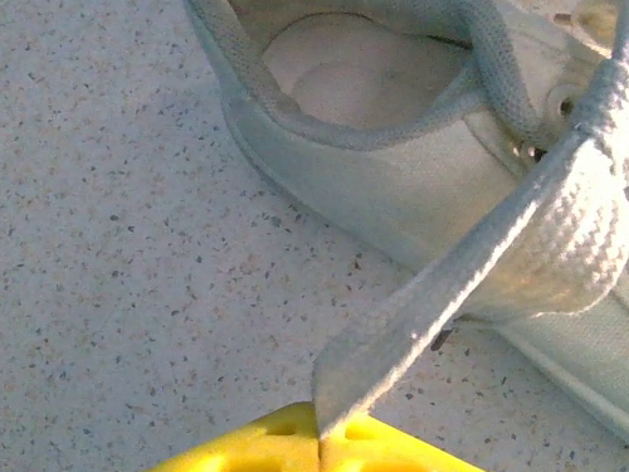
(1) Tell me the distance between the camera and pixel (111,259). Answer in cm. No need to be exact.
Solution: 23
(2) Tell me how far into the scene pixel (257,307) sits, measured from the camera. Answer in cm. No need to be exact.
Solution: 20
(3) From where this photo was taken, how far away is pixel (608,380)? Answer in cm. No need to be exact.
Solution: 12
(4) How much is the distance from pixel (136,30) to pixel (111,259)? Answer in cm. No need to be exact.
Solution: 12
(5) Is pixel (136,30) at less than 50 centimetres from the camera? (Y/N)
Solution: Y.
(6) From the camera's point of view, is pixel (281,350) more than 10 centimetres away? (Y/N)
Solution: Y.
